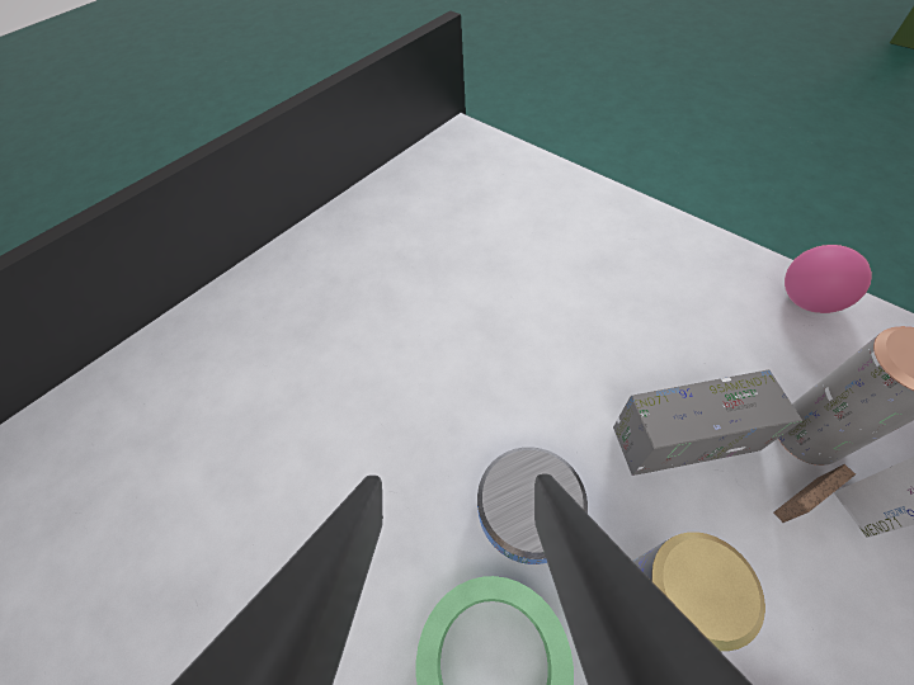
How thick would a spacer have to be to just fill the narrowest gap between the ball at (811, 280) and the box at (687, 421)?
12.8 cm.
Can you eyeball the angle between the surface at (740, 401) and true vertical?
90 deg.
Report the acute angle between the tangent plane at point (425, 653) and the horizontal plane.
0 deg.
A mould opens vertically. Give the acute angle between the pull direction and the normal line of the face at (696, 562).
0 deg.
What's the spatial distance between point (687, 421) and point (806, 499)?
10.0 cm.
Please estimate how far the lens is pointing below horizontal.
56 deg.
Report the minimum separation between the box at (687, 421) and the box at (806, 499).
3.9 cm.
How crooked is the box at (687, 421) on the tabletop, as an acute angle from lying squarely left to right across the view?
10 deg.
